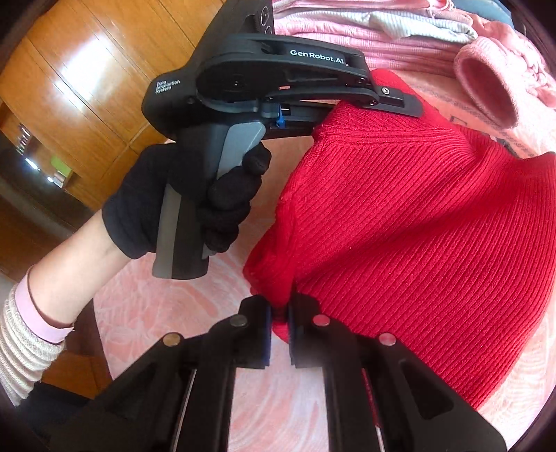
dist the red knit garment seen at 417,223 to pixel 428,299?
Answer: 0.042 m
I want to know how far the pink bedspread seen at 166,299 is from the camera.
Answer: 0.214 m
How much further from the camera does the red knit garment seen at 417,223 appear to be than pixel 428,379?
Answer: 0.059 m
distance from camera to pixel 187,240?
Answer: 0.123 m
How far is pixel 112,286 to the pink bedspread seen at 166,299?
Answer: 0.180 m
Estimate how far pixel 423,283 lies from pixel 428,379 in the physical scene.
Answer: 0.057 m
